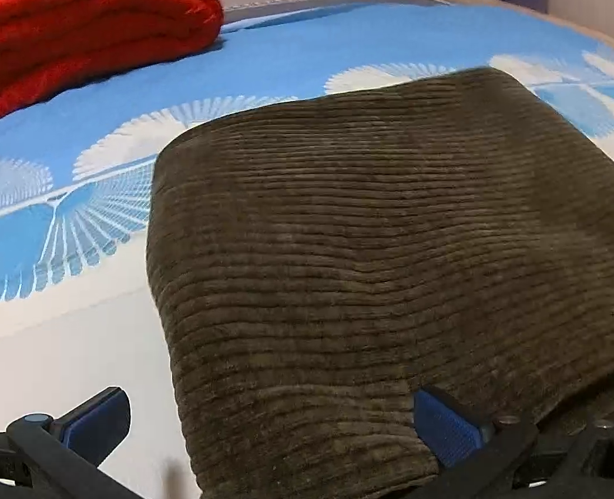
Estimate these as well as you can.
* **the surface at (500, 122) minus the surface at (198, 175) depth:** 8cm
* **more remote of the surface at (284, 401) and the surface at (546, 37):** the surface at (546, 37)
* **the surface at (505, 70) vs the surface at (486, 284) depth delta:** 43cm
* **the surface at (305, 196) distance from viewpoint:** 20cm
* **Distance (the surface at (198, 175), the surface at (505, 70)):** 60cm
